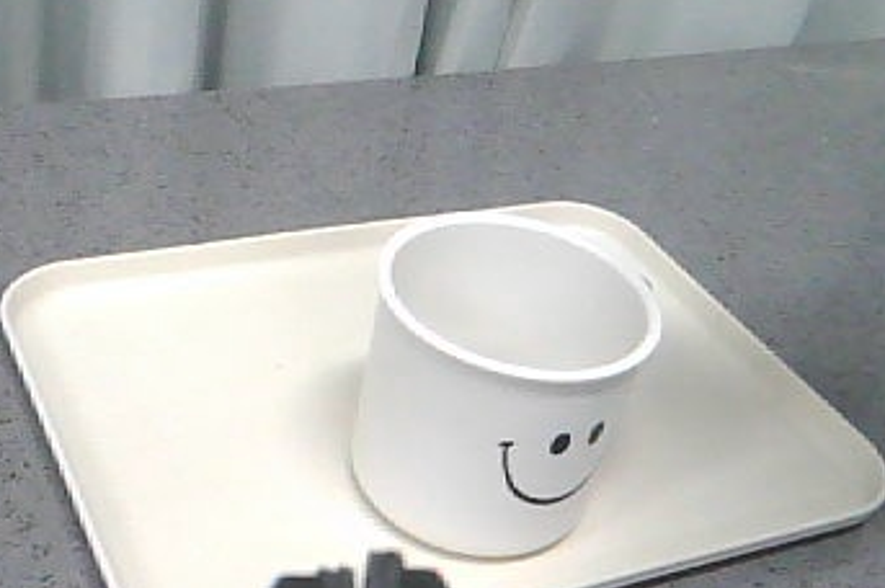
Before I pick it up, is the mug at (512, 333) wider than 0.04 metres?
yes
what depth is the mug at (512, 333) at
The depth is 0.460 metres.
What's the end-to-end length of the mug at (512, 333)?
It measures roughly 0.117 metres.
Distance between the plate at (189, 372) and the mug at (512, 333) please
Around 0.125 metres.
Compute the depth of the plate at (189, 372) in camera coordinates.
0.486 metres, roughly.
